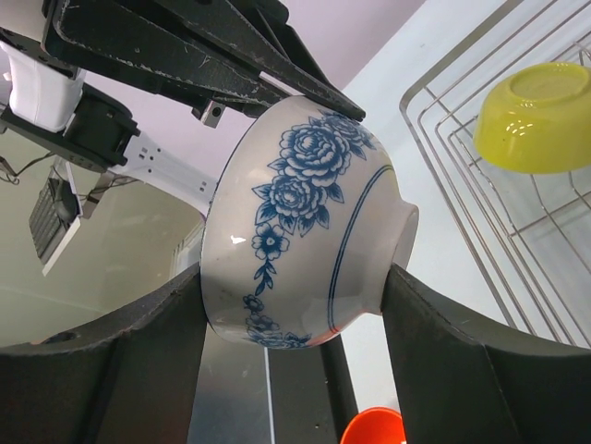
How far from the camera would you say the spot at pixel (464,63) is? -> I'd estimate 533 mm.
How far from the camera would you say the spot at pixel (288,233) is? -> I'd estimate 119 mm.
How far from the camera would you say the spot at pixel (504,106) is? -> I'd estimate 304 mm.
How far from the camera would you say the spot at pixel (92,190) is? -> I'd estimate 862 mm.
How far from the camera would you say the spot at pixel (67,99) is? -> I'd estimate 363 mm.
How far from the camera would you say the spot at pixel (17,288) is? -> I'd estimate 1526 mm.
